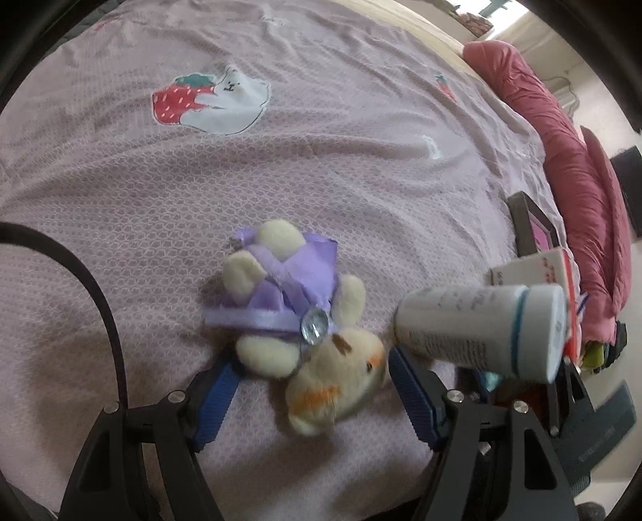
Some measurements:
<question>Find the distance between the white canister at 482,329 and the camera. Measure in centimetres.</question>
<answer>9.9 cm.</answer>
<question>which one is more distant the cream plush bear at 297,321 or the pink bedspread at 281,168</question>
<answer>The pink bedspread.</answer>
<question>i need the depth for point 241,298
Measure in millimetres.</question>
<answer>89 mm.</answer>
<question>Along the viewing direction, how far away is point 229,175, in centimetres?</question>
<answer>11.9 cm.</answer>
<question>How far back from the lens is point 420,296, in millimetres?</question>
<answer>149 mm.</answer>
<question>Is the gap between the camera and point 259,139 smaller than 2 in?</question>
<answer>No.</answer>
